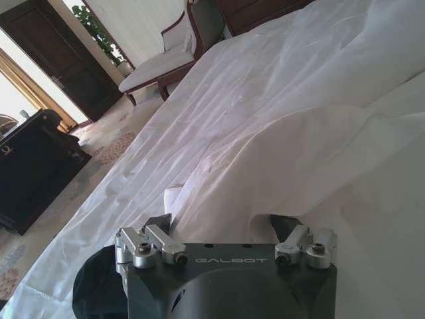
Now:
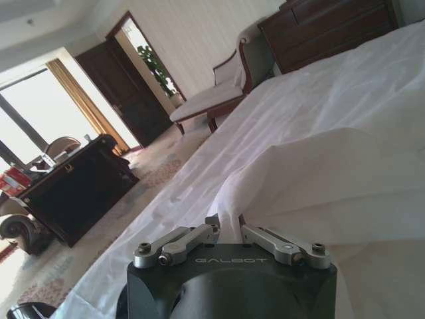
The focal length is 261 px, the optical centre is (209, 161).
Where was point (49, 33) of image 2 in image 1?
out of view
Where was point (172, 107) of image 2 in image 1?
[121, 77]
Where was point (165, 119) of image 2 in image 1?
[113, 90]
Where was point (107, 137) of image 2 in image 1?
[48, 112]
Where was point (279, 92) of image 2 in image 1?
[230, 54]
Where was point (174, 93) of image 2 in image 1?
[121, 61]
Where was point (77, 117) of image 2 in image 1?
[9, 92]
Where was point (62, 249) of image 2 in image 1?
[12, 238]
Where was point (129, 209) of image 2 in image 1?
[83, 188]
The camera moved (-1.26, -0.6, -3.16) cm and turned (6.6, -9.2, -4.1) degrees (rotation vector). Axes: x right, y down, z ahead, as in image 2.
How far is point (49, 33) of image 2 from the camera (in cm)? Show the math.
Match in image 1: out of view, so can't triangulate
Estimated depth ≈ 424.2 cm
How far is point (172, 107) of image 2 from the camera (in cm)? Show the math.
Match in image 1: (121, 77)
Lens distortion: small
With the camera's turn undone = (121, 77) rotated by (-6.6, 9.2, 4.1) degrees = (172, 107)
Shift in x = 172 - 172 = 0 px, too small to triangulate
Estimated depth ≈ 565.0 cm
